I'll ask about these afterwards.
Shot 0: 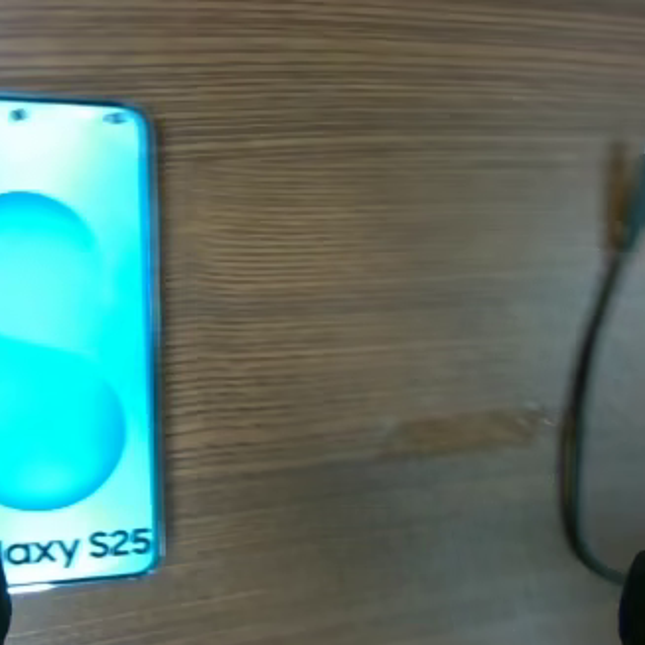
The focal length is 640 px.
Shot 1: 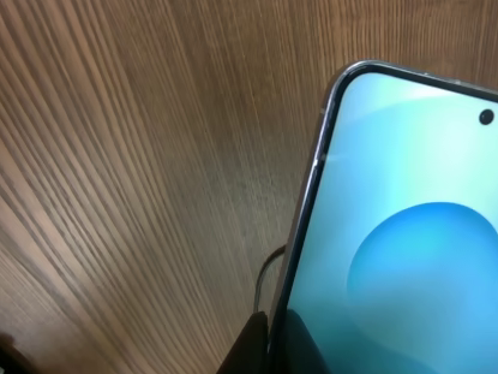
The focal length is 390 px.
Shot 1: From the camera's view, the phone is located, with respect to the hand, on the right.
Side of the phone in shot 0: left.
